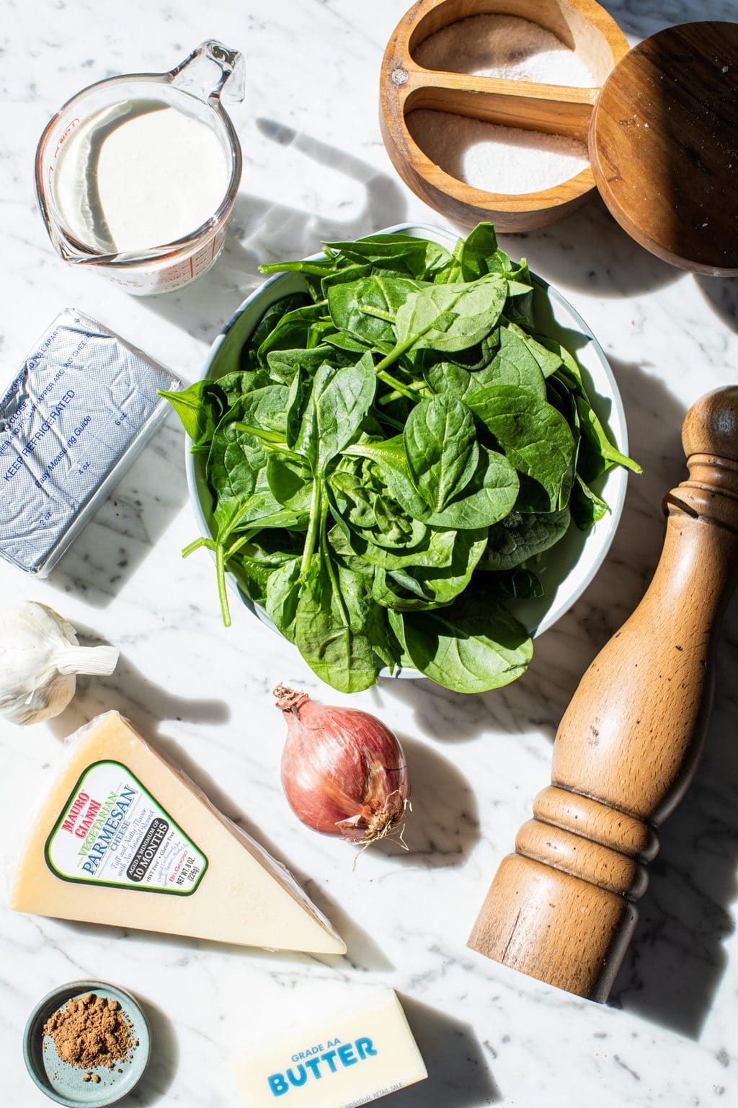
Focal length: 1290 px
* **Euclidean distance the glass measuring cup @ 171,93 to the pile of spinach @ 398,459:** 25cm
* **sensor-to-glass measuring cup @ 171,93 distance:** 67cm
* **pixel 196,881 z distance from camera:** 69cm
